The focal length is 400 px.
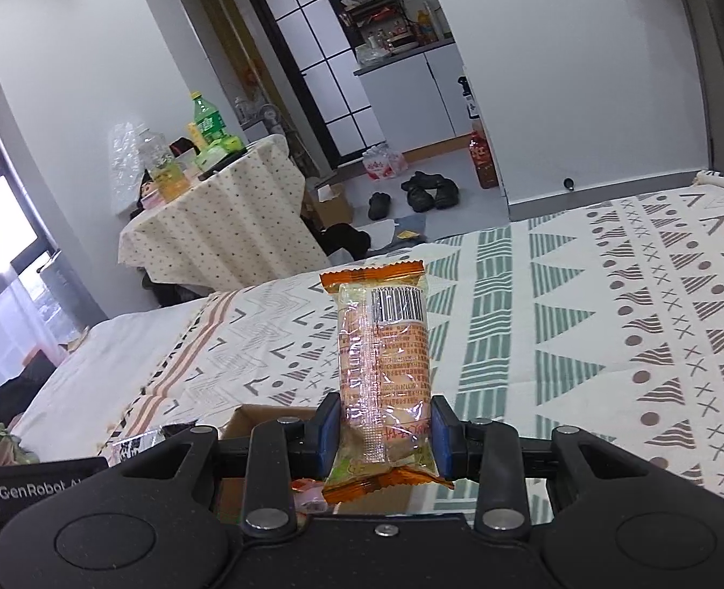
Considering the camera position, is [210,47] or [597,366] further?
[210,47]

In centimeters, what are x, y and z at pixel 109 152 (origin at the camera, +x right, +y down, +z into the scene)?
(-122.2, -68.5, 156.6)

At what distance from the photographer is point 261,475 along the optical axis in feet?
0.227

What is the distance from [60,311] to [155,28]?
1.896 meters

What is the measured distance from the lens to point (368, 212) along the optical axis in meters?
2.217

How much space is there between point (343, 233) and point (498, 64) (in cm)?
97.0

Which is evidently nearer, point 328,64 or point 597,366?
point 597,366

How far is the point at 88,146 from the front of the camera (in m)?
1.456

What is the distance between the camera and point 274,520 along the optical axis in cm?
5.5

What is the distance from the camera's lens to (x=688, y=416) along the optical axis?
0.771 ft

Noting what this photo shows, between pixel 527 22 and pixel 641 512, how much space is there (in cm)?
150.2

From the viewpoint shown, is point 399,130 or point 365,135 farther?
point 365,135

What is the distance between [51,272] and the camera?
184.8cm

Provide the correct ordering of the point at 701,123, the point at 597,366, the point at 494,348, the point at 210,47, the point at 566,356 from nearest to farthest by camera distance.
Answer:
the point at 597,366, the point at 566,356, the point at 494,348, the point at 701,123, the point at 210,47

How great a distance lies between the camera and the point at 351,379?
138mm

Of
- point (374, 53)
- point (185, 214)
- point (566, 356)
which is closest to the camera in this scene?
point (566, 356)

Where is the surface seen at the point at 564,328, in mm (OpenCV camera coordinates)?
(212, 35, 383)

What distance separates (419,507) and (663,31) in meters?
1.590

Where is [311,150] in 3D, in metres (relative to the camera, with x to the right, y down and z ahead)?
(-0.450, -1.252, 3.335)

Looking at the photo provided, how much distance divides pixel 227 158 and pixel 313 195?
1.373m

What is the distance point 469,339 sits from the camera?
446 millimetres

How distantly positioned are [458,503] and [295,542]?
28.0cm

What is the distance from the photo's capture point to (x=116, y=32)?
1.311 metres
